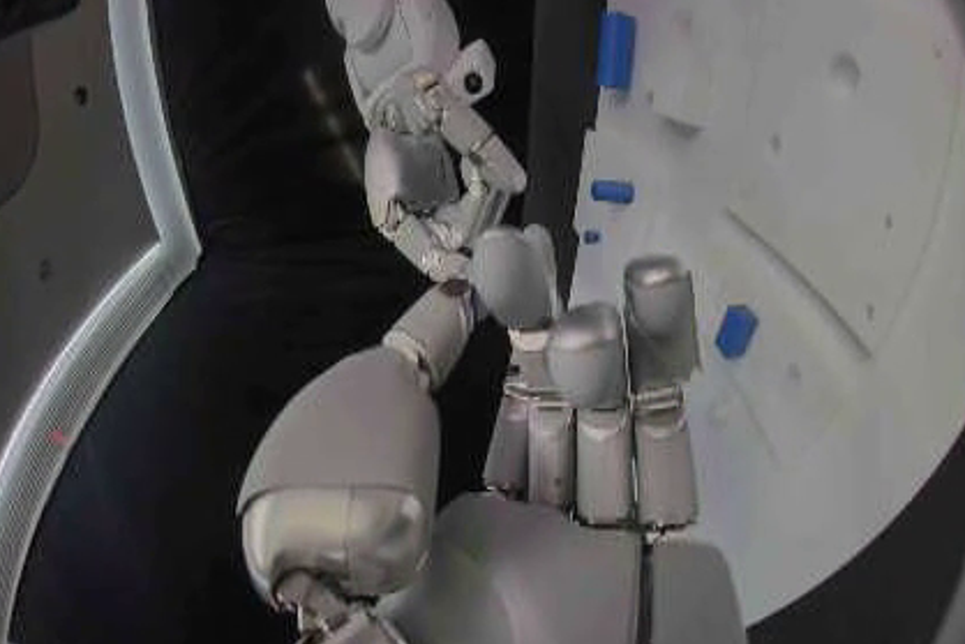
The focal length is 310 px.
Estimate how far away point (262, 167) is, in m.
1.134
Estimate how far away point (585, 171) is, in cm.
36.5
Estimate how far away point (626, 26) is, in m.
0.216
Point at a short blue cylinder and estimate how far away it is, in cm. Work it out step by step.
Position in the image: (617, 28)
Edge pixels: (612, 86), (619, 12)
Size in pixels = sqrt((619 - 612)^2 + (86 - 12)^2) = 74 px
Actual size: about 5.7 cm
Distance from the camera = focal length * actual size / size in pixels = 310 * 5.7 / 74 = 23.9 cm
